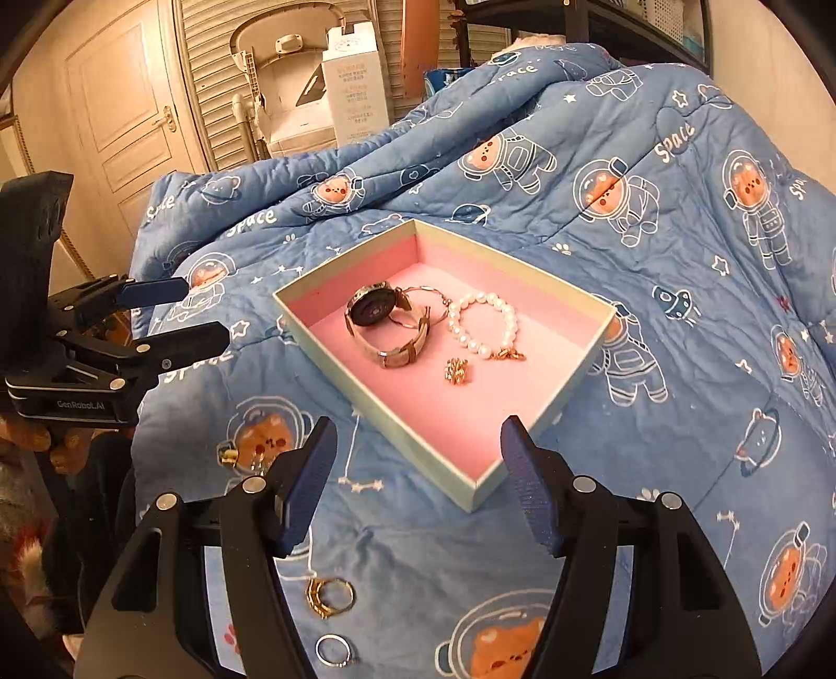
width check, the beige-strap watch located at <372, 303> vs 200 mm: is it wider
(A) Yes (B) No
(B) No

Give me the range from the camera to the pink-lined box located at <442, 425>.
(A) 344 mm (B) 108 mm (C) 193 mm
(C) 193 mm

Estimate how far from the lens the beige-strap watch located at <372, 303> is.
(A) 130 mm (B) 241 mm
(B) 241 mm

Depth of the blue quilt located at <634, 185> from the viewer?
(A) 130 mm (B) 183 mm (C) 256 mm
(C) 256 mm

